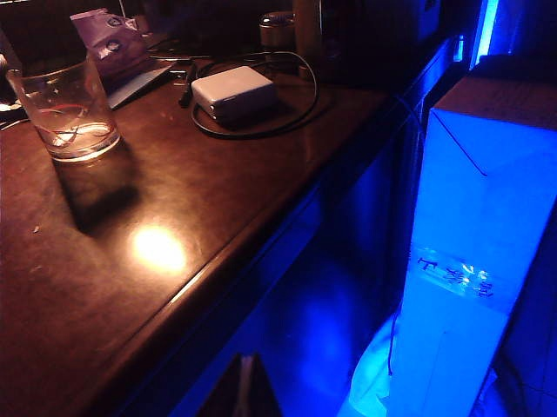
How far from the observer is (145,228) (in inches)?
12.18

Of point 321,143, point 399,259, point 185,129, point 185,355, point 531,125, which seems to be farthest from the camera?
point 399,259

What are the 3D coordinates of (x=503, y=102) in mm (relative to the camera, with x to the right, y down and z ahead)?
(193, -92, 350)

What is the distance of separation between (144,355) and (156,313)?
0.089ft

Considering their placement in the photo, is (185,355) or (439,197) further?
(439,197)

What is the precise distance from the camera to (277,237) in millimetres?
310

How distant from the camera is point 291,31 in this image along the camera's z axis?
532 millimetres

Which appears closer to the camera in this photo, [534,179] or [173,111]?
[534,179]

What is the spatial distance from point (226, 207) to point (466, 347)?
352 millimetres

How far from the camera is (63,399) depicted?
204mm

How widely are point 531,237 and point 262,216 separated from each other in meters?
0.244

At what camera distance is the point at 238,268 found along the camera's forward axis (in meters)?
0.277

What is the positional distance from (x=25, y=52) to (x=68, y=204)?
13.7 cm

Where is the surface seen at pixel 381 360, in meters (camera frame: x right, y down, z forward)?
(0.220, 0.343, 0.890)

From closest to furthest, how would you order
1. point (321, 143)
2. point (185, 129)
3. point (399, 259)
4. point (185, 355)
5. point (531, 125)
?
point (185, 355)
point (531, 125)
point (321, 143)
point (185, 129)
point (399, 259)

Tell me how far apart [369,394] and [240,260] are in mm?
716

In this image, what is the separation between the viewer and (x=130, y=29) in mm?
585

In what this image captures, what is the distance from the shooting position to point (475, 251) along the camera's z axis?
0.399m

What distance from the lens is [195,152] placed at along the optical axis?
402mm

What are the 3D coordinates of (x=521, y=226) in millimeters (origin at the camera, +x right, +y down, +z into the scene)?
(213, 17, 356)

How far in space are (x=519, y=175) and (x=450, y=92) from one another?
0.334ft

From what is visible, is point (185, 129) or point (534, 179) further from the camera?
point (185, 129)

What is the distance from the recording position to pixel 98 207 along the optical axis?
34.0 cm
